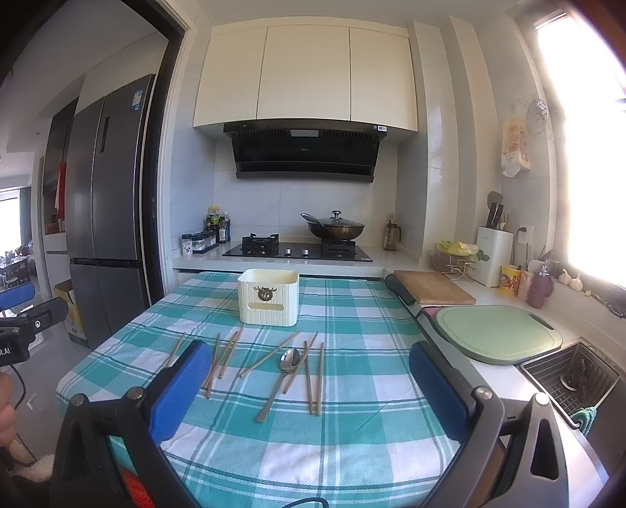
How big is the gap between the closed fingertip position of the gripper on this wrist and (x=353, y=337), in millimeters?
504

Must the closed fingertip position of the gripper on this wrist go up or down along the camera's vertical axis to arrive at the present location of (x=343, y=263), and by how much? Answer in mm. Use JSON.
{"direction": "up", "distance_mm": 70}

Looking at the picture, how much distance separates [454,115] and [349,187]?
2.778 feet

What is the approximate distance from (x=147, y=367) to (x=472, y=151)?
145.5 centimetres

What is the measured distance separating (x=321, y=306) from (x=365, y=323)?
171 mm

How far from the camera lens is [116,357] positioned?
1.331 ft

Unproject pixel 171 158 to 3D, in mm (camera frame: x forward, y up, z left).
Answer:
(942, 550, 672)

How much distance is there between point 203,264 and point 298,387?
33.83 inches

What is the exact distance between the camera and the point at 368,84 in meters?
1.003

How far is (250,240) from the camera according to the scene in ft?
4.304

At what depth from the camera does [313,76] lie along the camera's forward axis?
3.276 ft

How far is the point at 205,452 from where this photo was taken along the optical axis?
0.247m

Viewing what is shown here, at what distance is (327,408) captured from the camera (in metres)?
0.367

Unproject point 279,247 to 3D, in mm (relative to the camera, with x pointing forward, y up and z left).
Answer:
(1413, 138, 177)

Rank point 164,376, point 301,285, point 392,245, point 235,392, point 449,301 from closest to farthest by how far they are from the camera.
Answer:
point 164,376, point 235,392, point 449,301, point 301,285, point 392,245

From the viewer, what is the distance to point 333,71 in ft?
3.238

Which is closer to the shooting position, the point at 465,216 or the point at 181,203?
the point at 465,216

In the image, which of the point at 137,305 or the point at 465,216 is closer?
the point at 465,216

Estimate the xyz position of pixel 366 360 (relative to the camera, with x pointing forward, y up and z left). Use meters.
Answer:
(0.504, -0.202, -0.130)

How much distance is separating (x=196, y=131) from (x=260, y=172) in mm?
500

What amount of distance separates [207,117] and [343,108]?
29.81 inches

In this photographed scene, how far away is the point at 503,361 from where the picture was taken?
13.38 inches

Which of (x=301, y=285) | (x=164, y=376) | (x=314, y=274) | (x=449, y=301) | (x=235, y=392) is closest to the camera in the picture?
(x=164, y=376)

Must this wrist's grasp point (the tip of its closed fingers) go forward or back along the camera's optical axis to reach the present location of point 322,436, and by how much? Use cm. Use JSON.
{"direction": "forward", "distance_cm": 17.4}

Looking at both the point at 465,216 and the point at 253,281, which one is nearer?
the point at 253,281

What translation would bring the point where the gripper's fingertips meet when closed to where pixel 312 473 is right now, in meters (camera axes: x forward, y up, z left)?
(0.106, -0.233, -0.004)

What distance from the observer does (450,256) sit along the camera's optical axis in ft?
3.120
